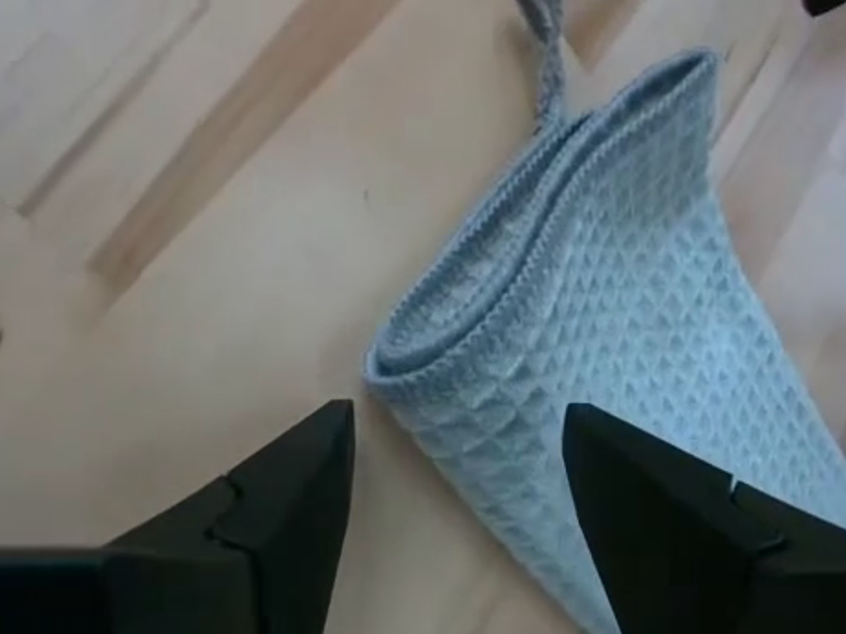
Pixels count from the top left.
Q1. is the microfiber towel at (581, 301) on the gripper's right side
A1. Yep.

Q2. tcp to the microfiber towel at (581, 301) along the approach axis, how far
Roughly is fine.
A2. Approximately 4 cm.

